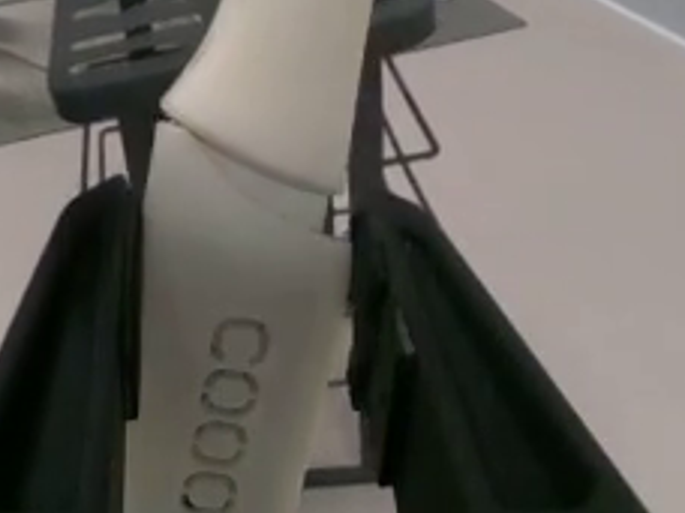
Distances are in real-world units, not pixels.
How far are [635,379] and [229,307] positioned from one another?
1.124 ft

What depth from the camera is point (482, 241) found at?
49.5 cm

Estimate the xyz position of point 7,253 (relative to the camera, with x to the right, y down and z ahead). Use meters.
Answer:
(-0.173, -0.001, 0.487)

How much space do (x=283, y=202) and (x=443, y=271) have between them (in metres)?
0.019

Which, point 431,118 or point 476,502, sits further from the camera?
point 431,118

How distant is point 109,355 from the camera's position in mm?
90

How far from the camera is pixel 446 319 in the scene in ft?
0.331

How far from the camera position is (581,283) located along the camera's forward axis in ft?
1.550

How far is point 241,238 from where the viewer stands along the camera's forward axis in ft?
0.365

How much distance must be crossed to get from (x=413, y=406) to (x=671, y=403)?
348mm

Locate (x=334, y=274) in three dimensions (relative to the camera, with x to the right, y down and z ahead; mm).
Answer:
(-1, 2, 116)

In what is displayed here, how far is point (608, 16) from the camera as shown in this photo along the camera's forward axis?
66.7cm

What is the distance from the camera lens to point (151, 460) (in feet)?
0.405

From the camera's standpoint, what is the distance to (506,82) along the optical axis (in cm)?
60.5

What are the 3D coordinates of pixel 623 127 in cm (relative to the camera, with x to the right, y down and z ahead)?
(14.9, -7.1, 56.9)

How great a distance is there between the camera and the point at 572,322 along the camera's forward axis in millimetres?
454

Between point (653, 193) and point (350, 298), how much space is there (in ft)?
1.429

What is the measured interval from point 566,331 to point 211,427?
0.345 metres

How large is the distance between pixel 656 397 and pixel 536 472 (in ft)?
1.156
